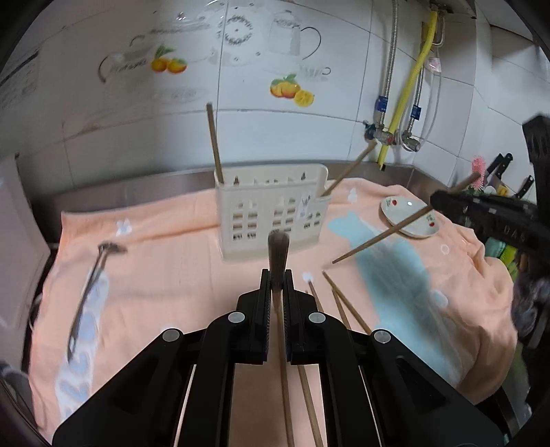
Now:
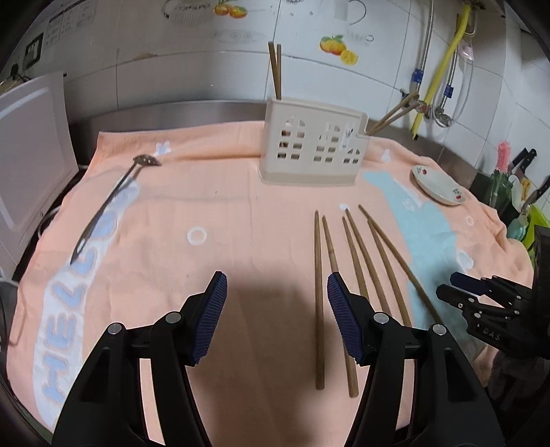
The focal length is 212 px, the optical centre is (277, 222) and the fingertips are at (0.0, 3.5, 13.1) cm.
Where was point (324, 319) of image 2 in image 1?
[290, 400]
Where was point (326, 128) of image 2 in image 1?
[280, 203]
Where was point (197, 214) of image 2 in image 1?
[165, 310]
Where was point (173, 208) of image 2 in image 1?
[142, 307]
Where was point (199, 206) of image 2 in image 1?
[165, 302]
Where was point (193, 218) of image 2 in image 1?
[162, 314]
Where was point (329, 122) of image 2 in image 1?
[283, 196]
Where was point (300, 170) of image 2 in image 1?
[259, 246]
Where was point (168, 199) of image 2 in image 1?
[136, 296]
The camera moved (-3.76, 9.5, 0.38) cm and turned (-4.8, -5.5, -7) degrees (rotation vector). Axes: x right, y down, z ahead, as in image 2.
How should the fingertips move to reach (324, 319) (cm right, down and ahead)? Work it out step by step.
Match in image 1: (290, 400)
Lens distortion: too large to triangulate
Depth ≈ 18.9 cm
Right of the camera ≈ 4.7 cm
Down from the camera ≈ 9.6 cm
Offset = (right, down, depth) - fingertips = (4.7, 9.6, 18.9) - (0.0, 3.5, 13.1) = (4.7, 6.1, 5.8) cm
Between the fingers? no
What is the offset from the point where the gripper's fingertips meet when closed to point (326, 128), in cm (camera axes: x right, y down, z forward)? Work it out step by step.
Match in image 1: (280, 203)
Lens distortion: too large to triangulate
Depth ≈ 30.3 cm
Right of the camera ≈ 7.7 cm
Down from the camera ≈ -14.6 cm
Offset = (right, down, depth) - fingertips = (7.7, -14.6, 30.3) - (0.0, 3.5, 13.1) = (7.7, -18.1, 17.2) cm
Between the fingers? no
